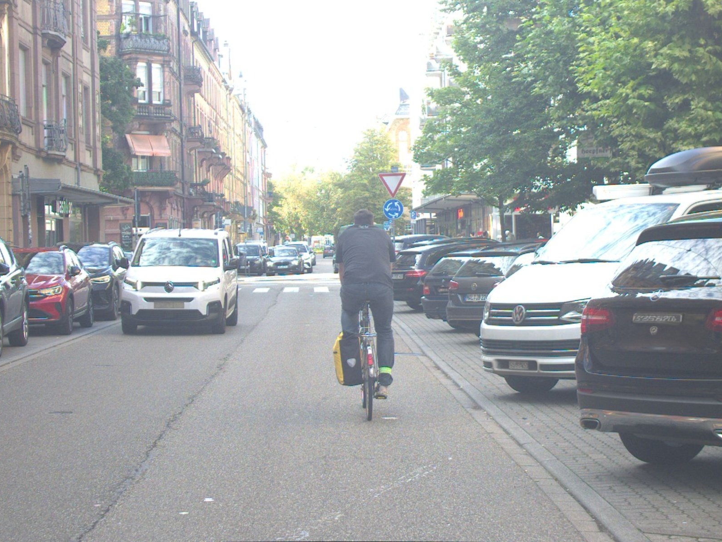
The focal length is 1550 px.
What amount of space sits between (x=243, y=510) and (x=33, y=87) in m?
34.3

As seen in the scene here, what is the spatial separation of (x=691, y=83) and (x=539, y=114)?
10.2m

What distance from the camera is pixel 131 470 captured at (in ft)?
34.4

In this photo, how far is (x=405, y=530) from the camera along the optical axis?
8296mm

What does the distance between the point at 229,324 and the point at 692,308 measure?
59.4 ft

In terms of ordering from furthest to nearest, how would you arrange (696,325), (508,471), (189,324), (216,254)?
1. (216,254)
2. (189,324)
3. (508,471)
4. (696,325)

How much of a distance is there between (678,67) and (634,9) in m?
2.14

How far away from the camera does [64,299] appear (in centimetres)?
2585

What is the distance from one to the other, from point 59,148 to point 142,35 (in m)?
32.0

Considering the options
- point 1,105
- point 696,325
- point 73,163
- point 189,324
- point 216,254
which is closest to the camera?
point 696,325

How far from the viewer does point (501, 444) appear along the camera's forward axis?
39.1 feet

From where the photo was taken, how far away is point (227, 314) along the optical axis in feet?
86.3

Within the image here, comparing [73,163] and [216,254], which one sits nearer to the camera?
[216,254]

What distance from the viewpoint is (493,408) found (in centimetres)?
1469

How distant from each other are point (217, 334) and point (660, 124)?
11.8 metres

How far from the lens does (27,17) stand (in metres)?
41.3

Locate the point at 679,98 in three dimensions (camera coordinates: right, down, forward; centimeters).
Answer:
(677, -362, 3289)

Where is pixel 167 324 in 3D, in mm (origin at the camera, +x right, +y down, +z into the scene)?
(-3320, 905, 26422)

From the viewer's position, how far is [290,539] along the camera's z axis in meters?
8.00

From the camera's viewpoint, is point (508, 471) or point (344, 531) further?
point (508, 471)

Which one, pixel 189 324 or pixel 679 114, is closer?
pixel 189 324

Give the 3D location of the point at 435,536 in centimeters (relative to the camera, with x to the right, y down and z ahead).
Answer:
(39, 139, 816)

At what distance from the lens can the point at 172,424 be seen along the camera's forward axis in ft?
43.7
